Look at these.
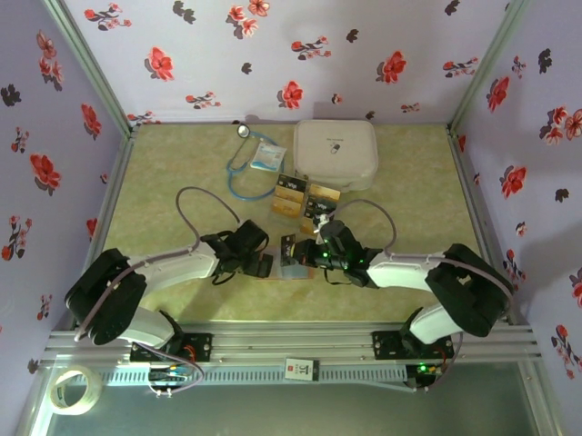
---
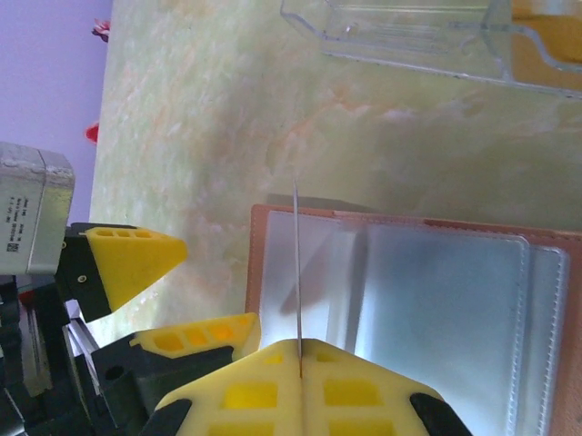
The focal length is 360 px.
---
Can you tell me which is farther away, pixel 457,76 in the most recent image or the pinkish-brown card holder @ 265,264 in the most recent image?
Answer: pinkish-brown card holder @ 265,264 in the most recent image
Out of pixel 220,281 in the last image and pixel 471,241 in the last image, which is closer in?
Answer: pixel 471,241 in the last image
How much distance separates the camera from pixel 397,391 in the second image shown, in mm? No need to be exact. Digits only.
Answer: 64
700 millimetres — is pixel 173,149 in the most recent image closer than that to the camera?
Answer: yes
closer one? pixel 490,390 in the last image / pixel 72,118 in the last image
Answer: pixel 490,390 in the last image
